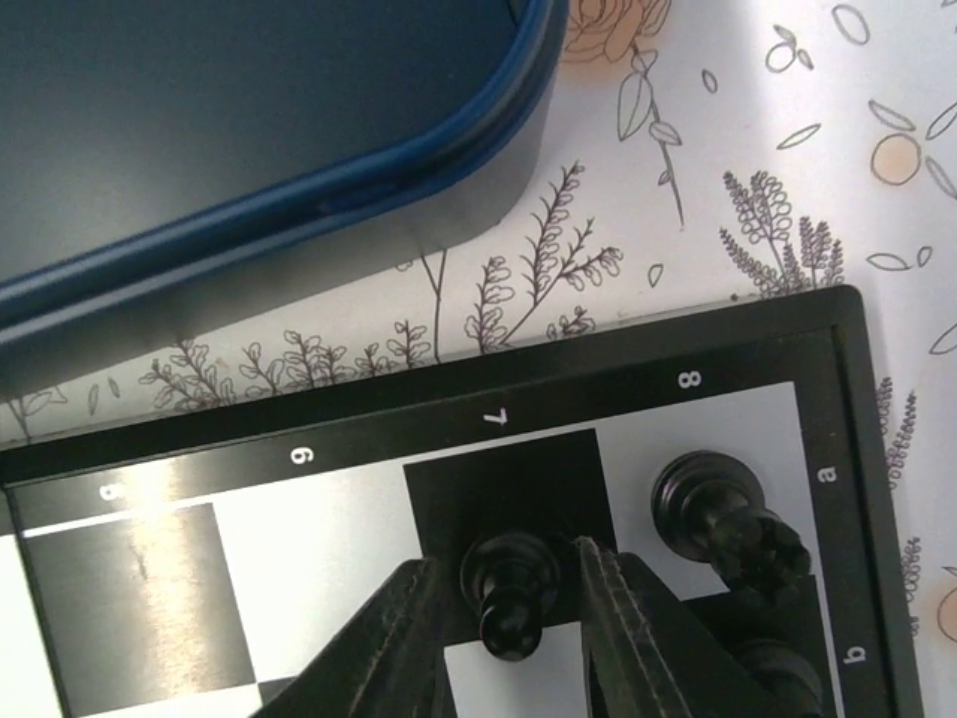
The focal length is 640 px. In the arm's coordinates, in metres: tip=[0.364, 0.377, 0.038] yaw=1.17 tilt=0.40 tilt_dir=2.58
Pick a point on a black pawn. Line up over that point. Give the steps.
Black pawn: at (507, 564)
Spot straight below the gripper: (525, 593)
Offset right in the picture ≈ -0.002 m
Offset up in the picture ≈ 0.003 m
Picture right, in the arm's axes = (cos(yaw), sin(yaw)) = (cos(1.17), sin(1.17)) = (0.390, 0.921)
Picture up, in the arm's axes = (-sin(yaw), cos(yaw)) = (-0.921, 0.390)
Move = offset right × picture right + offset up × picture up = -0.002 × (0.390, 0.921) + 0.003 × (-0.921, 0.390) = (-0.004, -0.001) m
New position = tip + move = (0.364, 0.377) + (-0.004, -0.001) = (0.360, 0.376) m
Length of the move = √((-0.004)² + (-0.001)²) = 0.004 m
Lined up before the move (within 0.02 m)? 0.004 < 0.02, so yes
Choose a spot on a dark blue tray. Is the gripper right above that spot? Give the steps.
Dark blue tray: at (163, 163)
Spot straight below the gripper: (525, 593)
Offset right in the picture ≈ -0.062 m
Offset up in the picture ≈ 0.070 m
Picture right, in the arm's axes = (cos(yaw), sin(yaw)) = (cos(1.17), sin(1.17)) = (0.390, 0.921)
Picture up, in the arm's axes = (-sin(yaw), cos(yaw)) = (-0.921, 0.390)
Move = offset right × picture right + offset up × picture up = -0.062 × (0.390, 0.921) + 0.070 × (-0.921, 0.390) = (-0.089, -0.030) m
New position = tip + move = (0.364, 0.377) + (-0.089, -0.030) = (0.275, 0.347) m
Length of the move = √((-0.089)² + (-0.030)²) = 0.094 m
Lined up (within 0.02 m)? 0.094 ≥ 0.02, so no
